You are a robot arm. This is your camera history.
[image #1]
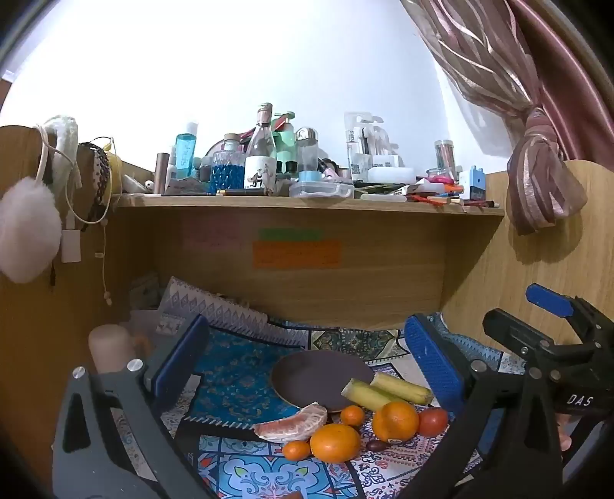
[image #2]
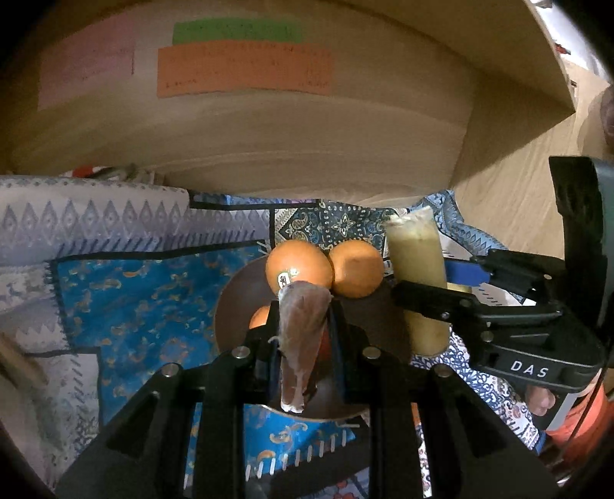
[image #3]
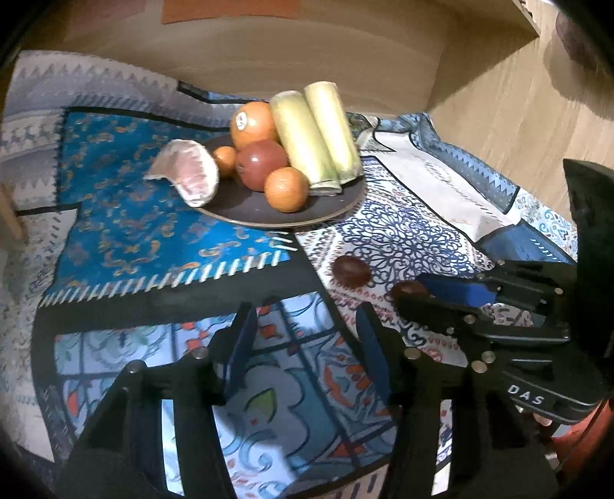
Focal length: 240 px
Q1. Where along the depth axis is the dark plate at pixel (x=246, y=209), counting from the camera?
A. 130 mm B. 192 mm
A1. B

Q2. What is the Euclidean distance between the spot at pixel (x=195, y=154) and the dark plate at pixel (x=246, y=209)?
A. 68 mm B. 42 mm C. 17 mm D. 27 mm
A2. A

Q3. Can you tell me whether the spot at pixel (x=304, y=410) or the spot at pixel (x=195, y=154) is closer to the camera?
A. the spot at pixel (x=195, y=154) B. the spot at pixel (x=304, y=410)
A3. B

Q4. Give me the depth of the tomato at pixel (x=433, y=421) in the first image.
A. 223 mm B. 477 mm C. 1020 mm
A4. A

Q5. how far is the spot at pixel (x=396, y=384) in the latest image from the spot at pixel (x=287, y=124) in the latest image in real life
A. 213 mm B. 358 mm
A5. A

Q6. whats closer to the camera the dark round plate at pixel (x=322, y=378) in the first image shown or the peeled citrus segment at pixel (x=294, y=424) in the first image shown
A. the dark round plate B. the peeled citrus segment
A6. B

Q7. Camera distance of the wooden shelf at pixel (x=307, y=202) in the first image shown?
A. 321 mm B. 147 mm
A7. A

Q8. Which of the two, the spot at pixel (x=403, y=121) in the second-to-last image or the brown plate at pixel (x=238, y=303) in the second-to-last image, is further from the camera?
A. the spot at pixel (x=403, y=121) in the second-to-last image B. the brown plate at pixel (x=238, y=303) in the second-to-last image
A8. A

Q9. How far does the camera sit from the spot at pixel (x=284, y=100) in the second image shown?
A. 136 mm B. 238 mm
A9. B

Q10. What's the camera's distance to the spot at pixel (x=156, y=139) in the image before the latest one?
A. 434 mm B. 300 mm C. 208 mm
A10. C

